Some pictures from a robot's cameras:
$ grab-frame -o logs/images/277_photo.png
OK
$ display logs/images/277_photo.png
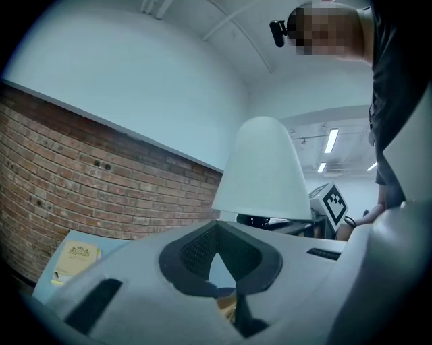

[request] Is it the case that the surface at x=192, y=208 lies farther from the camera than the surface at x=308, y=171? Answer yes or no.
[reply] no
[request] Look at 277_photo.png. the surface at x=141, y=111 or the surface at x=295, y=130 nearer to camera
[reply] the surface at x=141, y=111
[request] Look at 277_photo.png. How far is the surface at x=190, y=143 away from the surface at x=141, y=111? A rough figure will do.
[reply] roughly 38 cm
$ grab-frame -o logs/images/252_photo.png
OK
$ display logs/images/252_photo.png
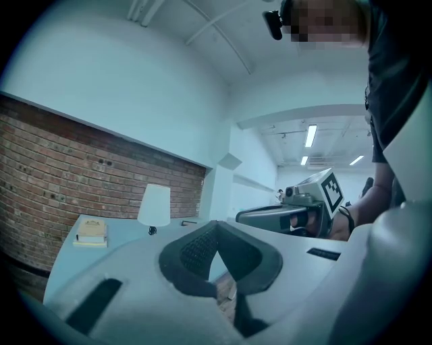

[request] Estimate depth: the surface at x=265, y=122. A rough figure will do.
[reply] roughly 130 cm
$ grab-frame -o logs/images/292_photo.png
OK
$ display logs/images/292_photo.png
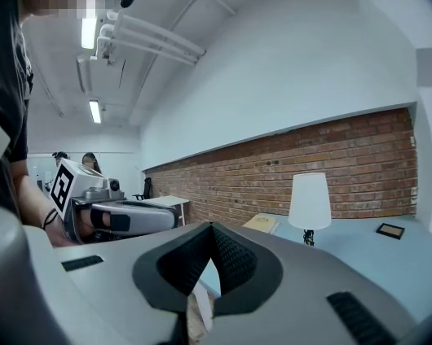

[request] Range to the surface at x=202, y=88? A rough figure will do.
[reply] roughly 136 cm
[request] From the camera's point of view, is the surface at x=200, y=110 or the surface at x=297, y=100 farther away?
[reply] the surface at x=200, y=110
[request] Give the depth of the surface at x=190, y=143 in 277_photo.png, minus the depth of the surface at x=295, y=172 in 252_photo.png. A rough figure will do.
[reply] -366 cm
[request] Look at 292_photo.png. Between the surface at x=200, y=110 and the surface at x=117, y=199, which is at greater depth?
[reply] the surface at x=200, y=110
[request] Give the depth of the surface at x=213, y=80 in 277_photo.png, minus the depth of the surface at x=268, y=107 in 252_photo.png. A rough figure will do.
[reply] -21 cm
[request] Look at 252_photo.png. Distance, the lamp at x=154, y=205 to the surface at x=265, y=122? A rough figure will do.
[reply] roughly 157 cm
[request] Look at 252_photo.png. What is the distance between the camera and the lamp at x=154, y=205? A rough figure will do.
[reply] roughly 40 cm
